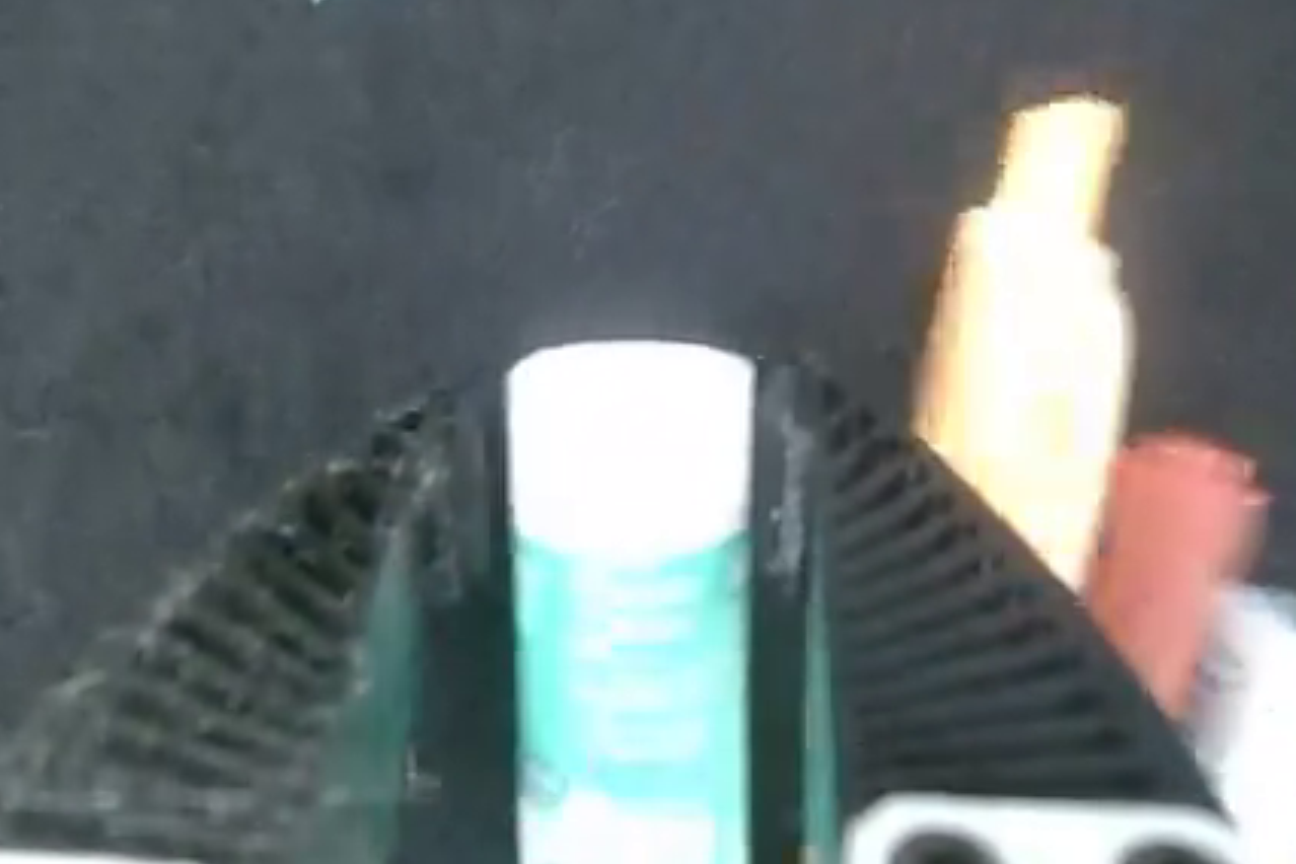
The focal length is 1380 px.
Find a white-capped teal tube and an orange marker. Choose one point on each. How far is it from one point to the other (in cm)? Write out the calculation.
White-capped teal tube: at (631, 594), depth ≈ 11.5 cm
Orange marker: at (1029, 327), depth ≈ 12.2 cm
Offset in the image plane ≈ 4.1 cm
Depth offset = 12.2 − 11.5 = 0.7 cm
Straight-line distance = √(offset in the image plane² + depth offset²) = √(4.1² + 0.7²) = 4.2 cm
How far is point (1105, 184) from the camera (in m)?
0.13
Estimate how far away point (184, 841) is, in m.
0.08
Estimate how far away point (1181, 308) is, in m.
0.13
